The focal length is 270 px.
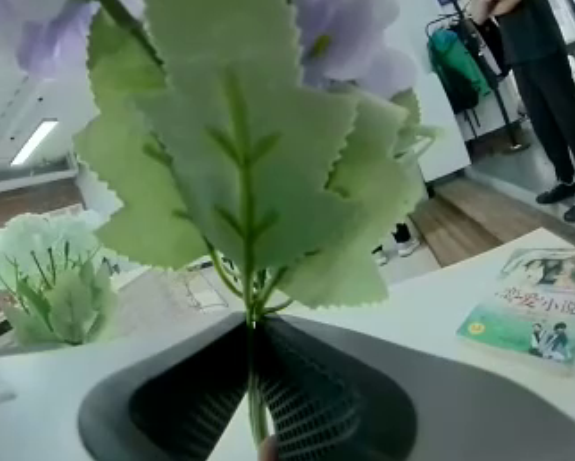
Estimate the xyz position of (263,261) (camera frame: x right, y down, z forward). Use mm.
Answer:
(-9, 12, 102)

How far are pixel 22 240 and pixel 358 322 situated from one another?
47.6 cm

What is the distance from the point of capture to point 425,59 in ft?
8.384

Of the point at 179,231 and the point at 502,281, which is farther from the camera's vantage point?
the point at 502,281

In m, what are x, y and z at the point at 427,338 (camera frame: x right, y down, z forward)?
(0.193, 0.152, 0.355)

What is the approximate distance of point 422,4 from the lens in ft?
7.728

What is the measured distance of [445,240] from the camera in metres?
1.846

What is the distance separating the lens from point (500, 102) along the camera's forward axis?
2.231m

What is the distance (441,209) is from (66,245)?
2.661 m

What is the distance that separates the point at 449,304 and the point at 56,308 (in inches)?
19.31

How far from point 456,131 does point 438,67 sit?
800 millimetres

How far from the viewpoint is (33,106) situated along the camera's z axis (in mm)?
2180

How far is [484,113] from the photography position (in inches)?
97.64

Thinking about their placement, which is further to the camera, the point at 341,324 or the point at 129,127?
the point at 341,324

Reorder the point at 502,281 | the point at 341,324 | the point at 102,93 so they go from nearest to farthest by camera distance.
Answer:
the point at 102,93, the point at 502,281, the point at 341,324

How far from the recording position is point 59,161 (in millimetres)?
3552

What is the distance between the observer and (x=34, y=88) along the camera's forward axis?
193.6 centimetres

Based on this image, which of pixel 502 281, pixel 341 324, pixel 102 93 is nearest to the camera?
pixel 102 93

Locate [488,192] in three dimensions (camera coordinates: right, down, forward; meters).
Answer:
(1.639, -0.257, 1.954)

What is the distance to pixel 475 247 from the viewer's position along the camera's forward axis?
61.54 inches

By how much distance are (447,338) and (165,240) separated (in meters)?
0.380

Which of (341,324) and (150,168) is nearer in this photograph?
(150,168)
